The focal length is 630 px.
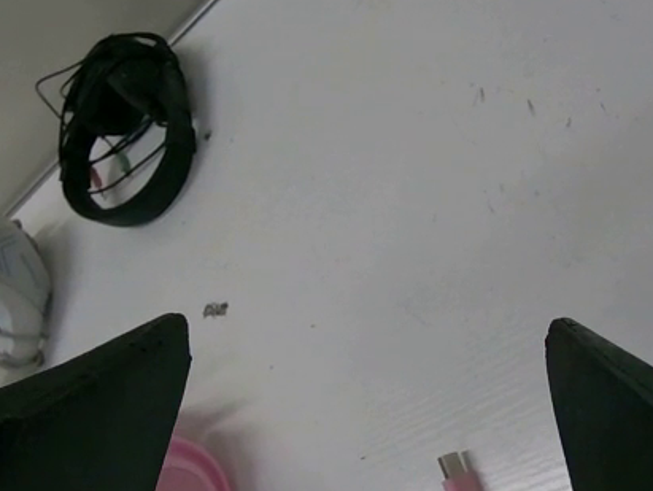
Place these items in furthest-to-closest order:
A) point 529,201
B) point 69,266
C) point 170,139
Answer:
point 69,266 → point 170,139 → point 529,201

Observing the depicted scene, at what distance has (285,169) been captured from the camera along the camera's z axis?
0.488 metres

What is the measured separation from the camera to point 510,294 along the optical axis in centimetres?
33.3

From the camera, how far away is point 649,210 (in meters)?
0.294

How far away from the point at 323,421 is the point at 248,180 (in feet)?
0.695

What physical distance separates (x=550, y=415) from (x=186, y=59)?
1.628 feet

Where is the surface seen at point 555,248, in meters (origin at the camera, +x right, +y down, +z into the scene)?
(0.122, 0.002, 0.322)

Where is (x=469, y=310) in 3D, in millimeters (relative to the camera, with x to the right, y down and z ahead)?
(81, 37, 347)

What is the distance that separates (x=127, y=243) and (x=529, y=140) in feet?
1.334

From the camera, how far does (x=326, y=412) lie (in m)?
0.398

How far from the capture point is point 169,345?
140 millimetres

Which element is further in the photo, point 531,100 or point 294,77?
point 294,77

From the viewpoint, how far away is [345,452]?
0.380 metres

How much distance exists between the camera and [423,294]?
0.371m

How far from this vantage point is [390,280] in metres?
0.391

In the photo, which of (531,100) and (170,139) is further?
(170,139)

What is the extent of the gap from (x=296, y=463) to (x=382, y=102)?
250mm

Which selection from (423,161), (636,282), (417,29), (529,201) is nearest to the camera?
(636,282)

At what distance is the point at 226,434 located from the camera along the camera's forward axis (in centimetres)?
45.4

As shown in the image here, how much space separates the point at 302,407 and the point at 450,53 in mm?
253

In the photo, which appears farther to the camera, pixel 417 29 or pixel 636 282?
pixel 417 29

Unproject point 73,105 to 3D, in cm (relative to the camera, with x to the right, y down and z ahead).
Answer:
(-24.3, -13.5, 62.7)

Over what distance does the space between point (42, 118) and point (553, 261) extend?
65.7 centimetres
